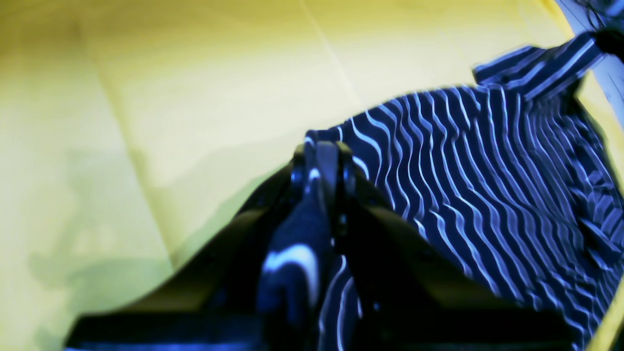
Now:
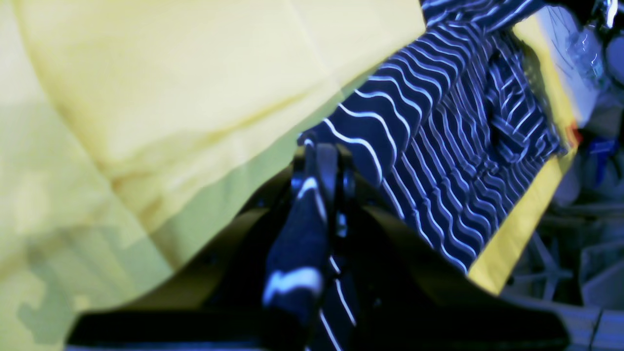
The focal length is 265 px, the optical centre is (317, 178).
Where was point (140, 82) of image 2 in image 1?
[218, 187]
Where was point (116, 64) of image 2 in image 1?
[201, 170]
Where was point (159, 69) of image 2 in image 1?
[237, 175]
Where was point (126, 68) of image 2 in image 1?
[209, 174]
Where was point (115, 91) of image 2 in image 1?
[196, 195]
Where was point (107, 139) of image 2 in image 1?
[180, 241]
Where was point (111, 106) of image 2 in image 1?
[190, 208]
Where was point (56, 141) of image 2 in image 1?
[137, 241]
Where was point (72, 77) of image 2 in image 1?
[163, 182]
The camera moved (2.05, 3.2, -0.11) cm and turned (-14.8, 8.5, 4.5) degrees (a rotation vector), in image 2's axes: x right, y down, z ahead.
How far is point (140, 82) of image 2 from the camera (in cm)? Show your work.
Match in image 1: (218, 187)
Lens distortion: small
Without the rotation = (218, 187) rotated by (14.8, -8.5, -4.5) degrees = (166, 126)
Parallax in y = 126 - 82 = 44 px
Pixels from centre = 126 - 178 = -52 px
Depth = (focal length * move down - pixels from centre * move ahead) / parallax = (265 * 3.2 - (-52) * (-0.11)) / 44 = (848 - 5.72) / 44 = 842.28 / 44 = 19.1 cm
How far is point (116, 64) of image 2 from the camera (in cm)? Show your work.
Match in image 1: (201, 170)
Lens distortion: small
Without the rotation = (201, 170) rotated by (14.8, -8.5, -4.5) degrees = (141, 108)
Parallax in y = 108 - 64 = 44 px
Pixels from centre = 108 - 178 = -70 px
Depth = (focal length * move down - pixels from centre * move ahead) / parallax = (265 * 3.2 - (-70) * (-0.11)) / 44 = (848 - 7.7) / 44 = 840.3 / 44 = 19.1 cm
